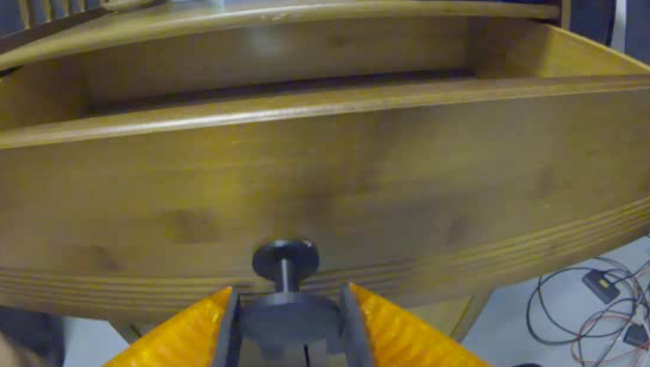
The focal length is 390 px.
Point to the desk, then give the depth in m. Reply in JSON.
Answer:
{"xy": [257, 18], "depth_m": 0.251}

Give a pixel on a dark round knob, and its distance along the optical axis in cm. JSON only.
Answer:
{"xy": [285, 300], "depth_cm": 12.8}

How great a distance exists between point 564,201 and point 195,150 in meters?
0.175

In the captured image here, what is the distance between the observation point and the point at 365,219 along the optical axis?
0.513ft

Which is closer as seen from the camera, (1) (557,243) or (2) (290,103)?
(2) (290,103)

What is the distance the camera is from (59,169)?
0.416ft

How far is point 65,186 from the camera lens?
0.132m

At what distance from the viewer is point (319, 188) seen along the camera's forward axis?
5.69 inches

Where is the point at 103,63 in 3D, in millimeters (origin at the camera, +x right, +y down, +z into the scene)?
(-258, -157, 379)

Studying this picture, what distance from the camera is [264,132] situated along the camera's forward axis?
0.128m

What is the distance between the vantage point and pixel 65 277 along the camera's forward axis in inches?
6.39

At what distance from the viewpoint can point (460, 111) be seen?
133 millimetres

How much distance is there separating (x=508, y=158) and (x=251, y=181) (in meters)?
0.105

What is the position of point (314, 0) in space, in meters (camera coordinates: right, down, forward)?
(-0.006, -0.173, 0.288)

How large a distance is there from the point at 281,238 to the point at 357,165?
0.156ft

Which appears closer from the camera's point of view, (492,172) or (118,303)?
(492,172)

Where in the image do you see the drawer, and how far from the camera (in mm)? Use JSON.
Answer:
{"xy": [279, 181], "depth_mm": 141}

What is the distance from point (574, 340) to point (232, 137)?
3.445 feet

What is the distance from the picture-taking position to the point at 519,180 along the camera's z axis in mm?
157

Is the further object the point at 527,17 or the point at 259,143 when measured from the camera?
the point at 527,17
